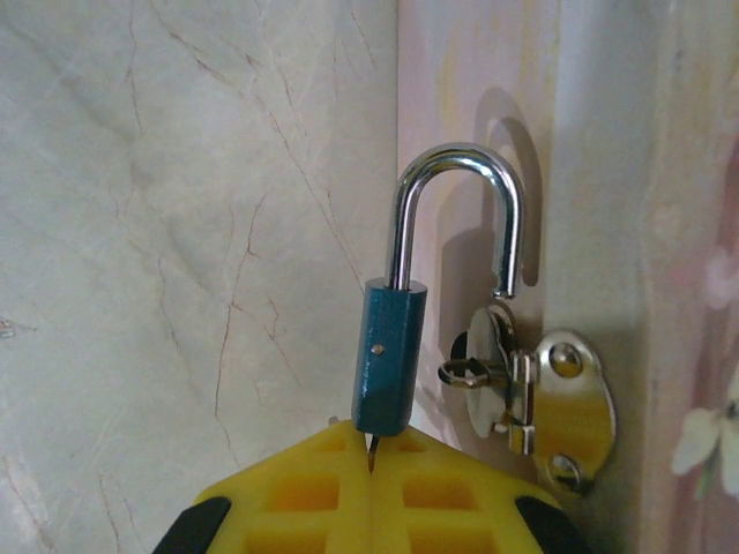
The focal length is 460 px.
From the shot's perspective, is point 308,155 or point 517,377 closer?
point 517,377

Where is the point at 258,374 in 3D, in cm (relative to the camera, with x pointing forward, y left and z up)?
(12.5, 2.9, -2.6)

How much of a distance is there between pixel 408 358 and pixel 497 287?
0.02 m

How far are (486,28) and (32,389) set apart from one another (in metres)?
0.13

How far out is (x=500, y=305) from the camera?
0.08 metres

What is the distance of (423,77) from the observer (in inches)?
4.42

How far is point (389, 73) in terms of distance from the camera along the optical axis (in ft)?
0.42

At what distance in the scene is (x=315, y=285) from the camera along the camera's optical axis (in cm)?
12.8

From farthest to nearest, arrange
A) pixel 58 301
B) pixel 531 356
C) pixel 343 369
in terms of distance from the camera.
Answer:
1. pixel 343 369
2. pixel 58 301
3. pixel 531 356

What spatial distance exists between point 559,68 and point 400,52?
75 mm

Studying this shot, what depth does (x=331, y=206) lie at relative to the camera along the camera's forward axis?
0.416 feet

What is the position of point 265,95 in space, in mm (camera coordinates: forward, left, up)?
(119, 26, 48)

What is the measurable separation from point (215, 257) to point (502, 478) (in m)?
0.09

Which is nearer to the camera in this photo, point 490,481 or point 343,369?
point 490,481

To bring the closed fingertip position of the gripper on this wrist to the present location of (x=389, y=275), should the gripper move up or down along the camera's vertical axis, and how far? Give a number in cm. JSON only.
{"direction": "up", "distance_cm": 3.6}

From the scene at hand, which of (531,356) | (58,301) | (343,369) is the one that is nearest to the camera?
(531,356)

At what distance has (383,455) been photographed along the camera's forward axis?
0.08 m

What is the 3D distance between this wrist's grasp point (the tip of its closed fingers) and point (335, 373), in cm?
4.1

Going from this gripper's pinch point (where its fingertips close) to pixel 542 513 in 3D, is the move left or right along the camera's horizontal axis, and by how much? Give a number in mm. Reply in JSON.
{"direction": "right", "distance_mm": 22}

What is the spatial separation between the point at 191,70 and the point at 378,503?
0.11m

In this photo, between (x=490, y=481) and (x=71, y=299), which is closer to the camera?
(x=490, y=481)

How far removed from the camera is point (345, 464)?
0.07 meters

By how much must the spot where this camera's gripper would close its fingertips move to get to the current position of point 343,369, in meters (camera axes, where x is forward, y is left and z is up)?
(0.039, 0.007, 0.008)

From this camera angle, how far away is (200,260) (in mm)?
118

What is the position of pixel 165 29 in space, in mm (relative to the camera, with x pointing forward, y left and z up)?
(111, 49, 61)

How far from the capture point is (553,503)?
6.3cm
